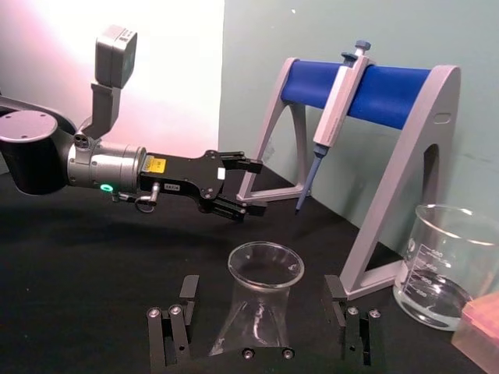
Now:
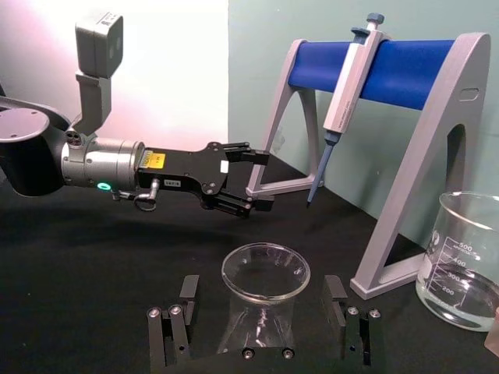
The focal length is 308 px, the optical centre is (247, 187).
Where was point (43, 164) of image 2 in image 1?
[49, 164]
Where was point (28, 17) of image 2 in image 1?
[25, 18]
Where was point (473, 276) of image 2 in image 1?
[444, 281]
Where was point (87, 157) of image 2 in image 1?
[93, 160]
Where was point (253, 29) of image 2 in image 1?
[247, 43]
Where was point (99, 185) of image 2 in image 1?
[102, 187]
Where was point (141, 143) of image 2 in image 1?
[143, 148]
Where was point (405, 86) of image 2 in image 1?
[388, 108]
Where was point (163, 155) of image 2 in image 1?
[164, 160]
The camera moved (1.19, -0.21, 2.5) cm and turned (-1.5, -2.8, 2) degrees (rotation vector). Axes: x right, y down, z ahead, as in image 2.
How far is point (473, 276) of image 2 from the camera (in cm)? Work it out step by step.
In image 1: (444, 281)
Lens distortion: small
With the camera's turn undone = (444, 281) rotated by (1.5, 2.8, -2) degrees = (467, 268)
Parallax in y = 268 - 276 = -8 px, too small to triangulate
Depth by eye: about 28.3 cm
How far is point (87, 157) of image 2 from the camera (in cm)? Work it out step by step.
In image 1: (93, 160)
Lens distortion: small
With the camera's turn undone = (93, 160) rotated by (1.5, 2.8, -2) degrees = (110, 158)
Parallax in x = 110 - 87 = 23 px
Pixels from centre = 110 - 247 = -137 px
Depth = (focal length * move right - pixels from centre * move ahead) / parallax = (308 * 1.19 - (-137) * 2.5) / 23 = (366.52 - (-342.5)) / 23 = 709.02 / 23 = 30.8 cm
